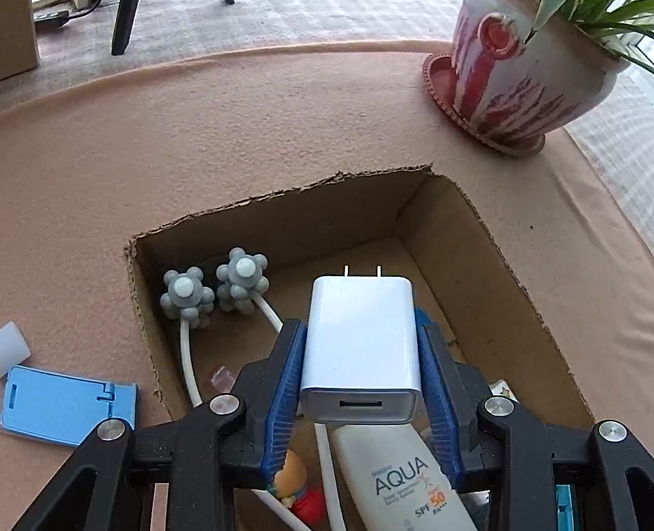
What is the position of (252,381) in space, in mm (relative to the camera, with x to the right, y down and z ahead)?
(-18, 29, 91)

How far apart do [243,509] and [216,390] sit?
0.061 m

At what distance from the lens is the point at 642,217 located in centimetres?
38.6

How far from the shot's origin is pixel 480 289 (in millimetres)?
205

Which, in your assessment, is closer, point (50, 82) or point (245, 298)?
point (245, 298)

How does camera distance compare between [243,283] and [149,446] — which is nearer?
[149,446]

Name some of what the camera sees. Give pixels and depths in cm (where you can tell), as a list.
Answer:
- potted plant (531,76): 24.2 cm
- open cardboard box (285,196): 17.0 cm
- white plug charger (360,341): 11.1 cm
- white cap (4,347)
- white roller massager (212,294): 16.2 cm
- blue phone stand (64,404): 15.2 cm

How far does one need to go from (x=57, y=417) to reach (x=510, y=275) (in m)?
0.242

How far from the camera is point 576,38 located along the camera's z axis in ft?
0.663

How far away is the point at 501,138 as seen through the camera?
32.8 cm

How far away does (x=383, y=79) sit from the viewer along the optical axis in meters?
0.335

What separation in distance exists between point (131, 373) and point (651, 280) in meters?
0.490

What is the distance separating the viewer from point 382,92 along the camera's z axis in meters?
0.325

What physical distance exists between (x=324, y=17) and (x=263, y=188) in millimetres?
260

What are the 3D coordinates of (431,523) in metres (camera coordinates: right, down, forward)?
(0.044, 0.121, 0.146)

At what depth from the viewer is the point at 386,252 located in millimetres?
243

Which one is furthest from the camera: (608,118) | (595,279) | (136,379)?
(608,118)

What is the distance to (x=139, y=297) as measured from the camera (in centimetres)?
13.6
